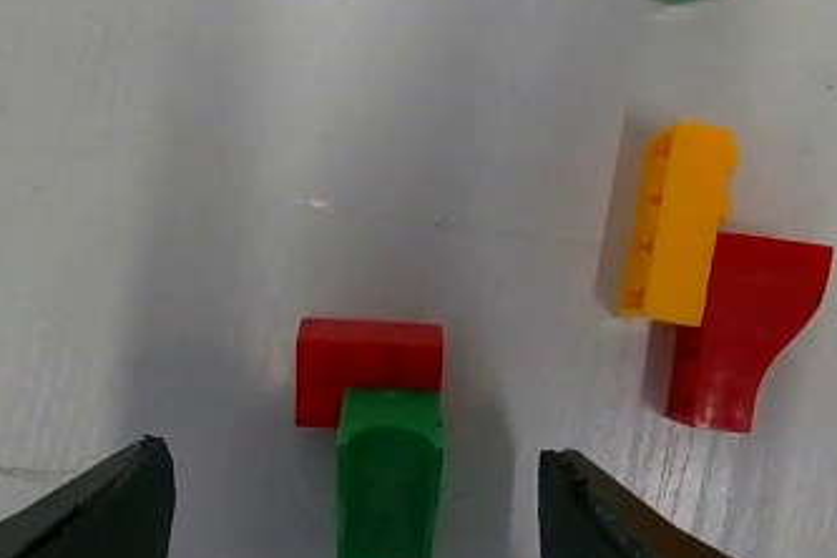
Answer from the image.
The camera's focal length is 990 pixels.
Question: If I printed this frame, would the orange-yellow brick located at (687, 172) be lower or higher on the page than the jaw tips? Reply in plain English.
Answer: The orange-yellow brick located at (687, 172) is higher in the frame.

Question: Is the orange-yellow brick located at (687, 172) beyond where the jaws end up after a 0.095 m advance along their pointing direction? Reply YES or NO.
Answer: NO

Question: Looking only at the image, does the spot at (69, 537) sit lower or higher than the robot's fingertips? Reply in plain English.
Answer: In the image, the spot at (69, 537) appears lower than the robot's fingertips.

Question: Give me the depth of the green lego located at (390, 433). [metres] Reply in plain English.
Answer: From the lens, the green lego located at (390, 433) is about 0.15 m away.

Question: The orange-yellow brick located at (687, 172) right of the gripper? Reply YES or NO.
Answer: YES

